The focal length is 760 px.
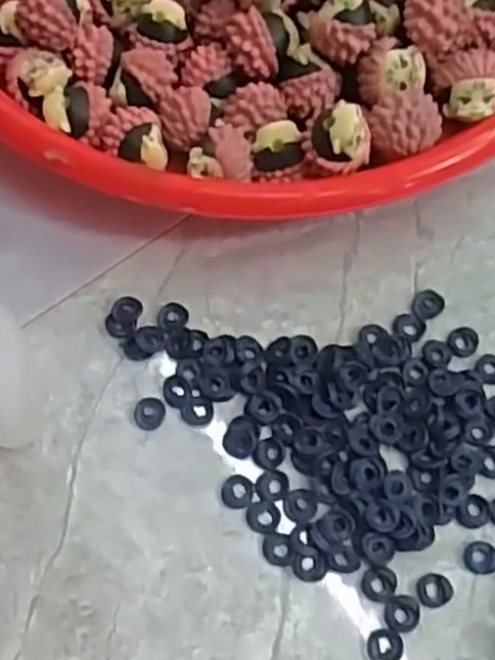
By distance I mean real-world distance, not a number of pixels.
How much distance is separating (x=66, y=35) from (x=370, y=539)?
173mm

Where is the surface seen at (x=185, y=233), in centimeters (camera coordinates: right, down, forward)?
(-2.0, -3.0, 23.9)

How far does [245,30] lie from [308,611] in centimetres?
16.9

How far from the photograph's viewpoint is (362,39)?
0.745 ft

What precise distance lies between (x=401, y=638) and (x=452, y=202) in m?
0.133

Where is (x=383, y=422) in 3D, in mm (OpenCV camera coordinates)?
(38, 27, 217)

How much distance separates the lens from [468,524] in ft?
0.694

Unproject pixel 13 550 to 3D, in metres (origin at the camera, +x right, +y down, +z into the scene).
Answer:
(-0.064, 0.061, 0.202)

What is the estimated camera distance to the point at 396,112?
8.64 inches

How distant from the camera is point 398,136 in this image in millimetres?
220

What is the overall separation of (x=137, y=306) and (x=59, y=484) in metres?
0.057

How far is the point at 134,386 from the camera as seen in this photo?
22.0 centimetres

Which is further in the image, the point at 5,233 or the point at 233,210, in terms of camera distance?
the point at 5,233

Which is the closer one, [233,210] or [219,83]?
[233,210]

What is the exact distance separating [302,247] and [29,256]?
85 mm

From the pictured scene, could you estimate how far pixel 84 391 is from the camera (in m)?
0.219

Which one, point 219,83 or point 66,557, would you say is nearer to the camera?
point 66,557

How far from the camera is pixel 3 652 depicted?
0.193 meters

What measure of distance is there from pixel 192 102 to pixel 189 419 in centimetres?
9.4

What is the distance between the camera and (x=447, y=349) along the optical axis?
22.9 centimetres

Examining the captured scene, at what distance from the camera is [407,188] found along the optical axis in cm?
22.0
